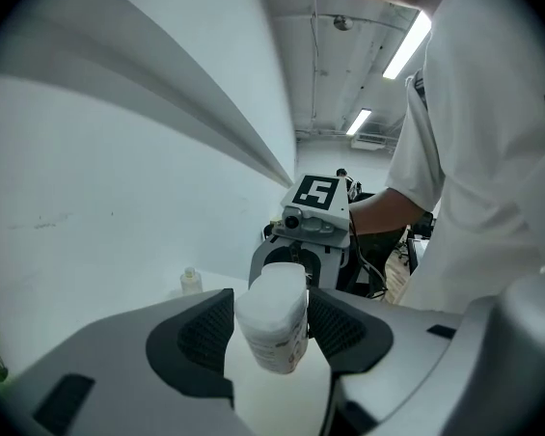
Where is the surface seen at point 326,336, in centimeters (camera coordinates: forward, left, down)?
(6.9, -3.2, 6.9)

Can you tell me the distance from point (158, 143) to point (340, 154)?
4.513 meters

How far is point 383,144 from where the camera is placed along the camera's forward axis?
10.551 ft

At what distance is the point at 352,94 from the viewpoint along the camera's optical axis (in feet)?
6.821

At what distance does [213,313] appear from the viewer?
0.224 feet

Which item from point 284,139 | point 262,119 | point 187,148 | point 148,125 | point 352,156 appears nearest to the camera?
point 148,125

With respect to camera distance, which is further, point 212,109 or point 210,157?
point 210,157

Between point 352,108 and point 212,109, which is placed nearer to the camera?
point 212,109

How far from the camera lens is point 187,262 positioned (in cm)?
53.9

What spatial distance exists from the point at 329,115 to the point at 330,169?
147.6cm

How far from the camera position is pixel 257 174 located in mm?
1340

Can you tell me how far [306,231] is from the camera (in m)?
0.176

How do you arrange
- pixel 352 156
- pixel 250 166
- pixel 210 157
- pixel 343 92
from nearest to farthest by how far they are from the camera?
pixel 210 157 → pixel 250 166 → pixel 343 92 → pixel 352 156

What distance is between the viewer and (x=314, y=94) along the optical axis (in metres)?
2.240

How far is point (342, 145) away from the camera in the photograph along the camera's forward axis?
3.839 metres

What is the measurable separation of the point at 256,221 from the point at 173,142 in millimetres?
1040

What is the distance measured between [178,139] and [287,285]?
0.605 metres

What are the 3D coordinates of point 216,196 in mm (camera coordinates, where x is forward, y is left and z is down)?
(736, 296, -115)

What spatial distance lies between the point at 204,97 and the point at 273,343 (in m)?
0.716

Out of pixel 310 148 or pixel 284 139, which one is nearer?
pixel 284 139

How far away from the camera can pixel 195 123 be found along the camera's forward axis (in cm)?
51.3

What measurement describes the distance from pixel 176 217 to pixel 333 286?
1.796ft

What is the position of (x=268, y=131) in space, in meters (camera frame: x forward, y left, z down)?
(1.056, 0.030, -0.687)
